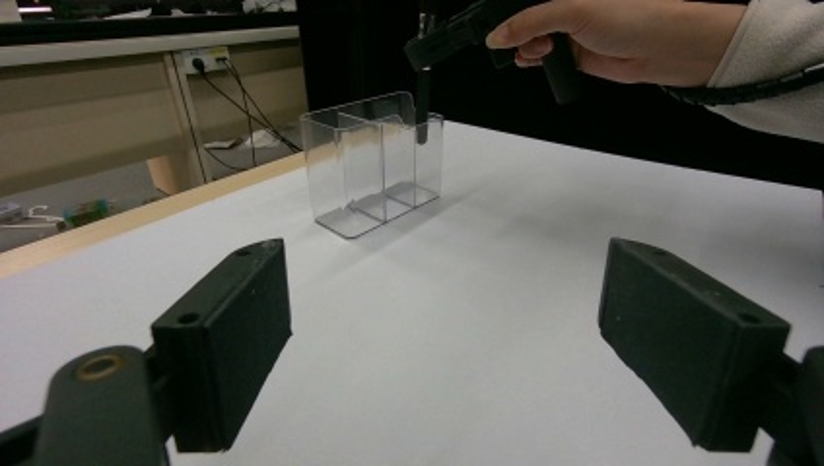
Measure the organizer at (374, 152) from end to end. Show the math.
Real size ≈ 13.2 cm
Opposite edges: (307, 175), (442, 155)
Apparent size = sqrt((442 - 307)^2 + (175 - 155)^2) = 136 px
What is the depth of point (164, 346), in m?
0.064
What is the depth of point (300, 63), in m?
1.785
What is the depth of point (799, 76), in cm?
28.1
